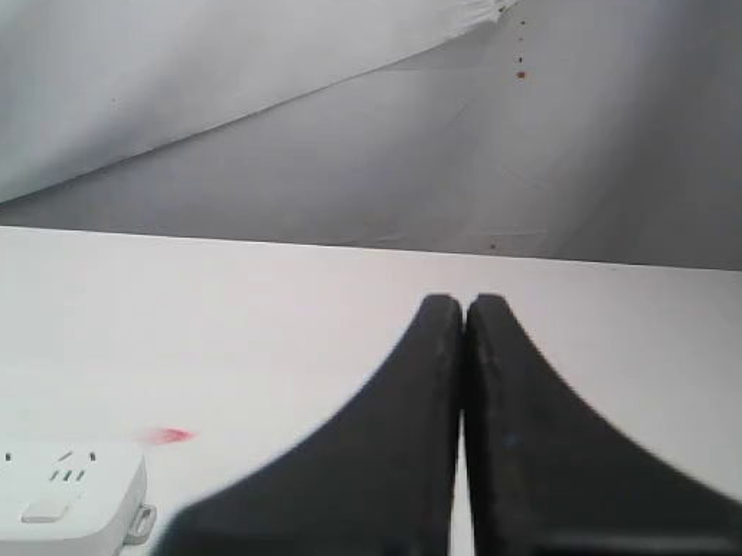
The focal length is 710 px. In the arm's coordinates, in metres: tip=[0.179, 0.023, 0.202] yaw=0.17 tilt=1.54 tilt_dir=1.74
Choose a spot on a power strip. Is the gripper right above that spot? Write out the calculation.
Power strip: pixel (69, 500)
Going straight down, the gripper lands: below the image
Gap right in the image ≈ -0.173 m
Gap up in the image ≈ 0.167 m
Image right, in the arm's axes = (cos(yaw), sin(yaw)) = (cos(0.17), sin(0.17)) = (0.986, 0.169)
Image up, in the arm's axes = (-sin(yaw), cos(yaw)) = (-0.169, 0.986)
Move = gap right × image right + gap up × image up = -0.173 × (0.986, 0.169) + 0.167 × (-0.169, 0.986) = (-0.199, 0.135) m
Target = tip + move = (0.179, 0.023) + (-0.199, 0.135) = (-0.020, 0.158) m
Distance to move = √((-0.199)² + 0.135²) = 0.240 m
Lined up (within 0.02 m)? 0.240 ≥ 0.02, so no
